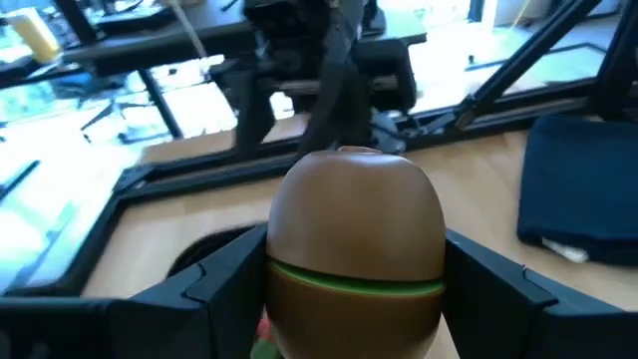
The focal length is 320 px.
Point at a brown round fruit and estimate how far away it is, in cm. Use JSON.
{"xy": [356, 238], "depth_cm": 7.9}
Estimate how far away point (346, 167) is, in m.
0.087
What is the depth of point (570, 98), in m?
0.482
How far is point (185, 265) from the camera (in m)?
0.331
